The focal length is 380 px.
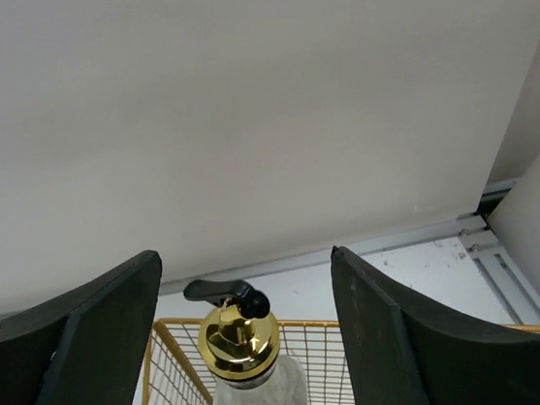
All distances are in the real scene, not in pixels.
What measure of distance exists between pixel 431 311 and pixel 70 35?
13.72 inches

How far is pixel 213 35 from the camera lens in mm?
338

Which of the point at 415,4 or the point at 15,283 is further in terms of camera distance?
the point at 15,283

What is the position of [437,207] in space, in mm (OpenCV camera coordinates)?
(245, 8, 564)

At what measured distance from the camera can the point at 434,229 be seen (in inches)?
22.58

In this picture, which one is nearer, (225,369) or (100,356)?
(100,356)

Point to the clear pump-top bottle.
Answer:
[238, 344]

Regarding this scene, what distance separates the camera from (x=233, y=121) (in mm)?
403

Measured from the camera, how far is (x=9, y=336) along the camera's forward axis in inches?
2.58

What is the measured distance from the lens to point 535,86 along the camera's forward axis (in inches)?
17.32

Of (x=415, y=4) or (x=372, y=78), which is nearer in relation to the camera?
(x=415, y=4)

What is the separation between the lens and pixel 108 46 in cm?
32.7

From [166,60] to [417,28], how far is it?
0.239 meters

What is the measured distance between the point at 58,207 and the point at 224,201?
0.636 feet

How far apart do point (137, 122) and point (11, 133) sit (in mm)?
121

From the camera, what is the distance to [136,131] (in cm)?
38.9

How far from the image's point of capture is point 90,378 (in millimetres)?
87

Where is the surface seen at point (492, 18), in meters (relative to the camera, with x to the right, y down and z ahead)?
(0.215, -0.178, 0.376)
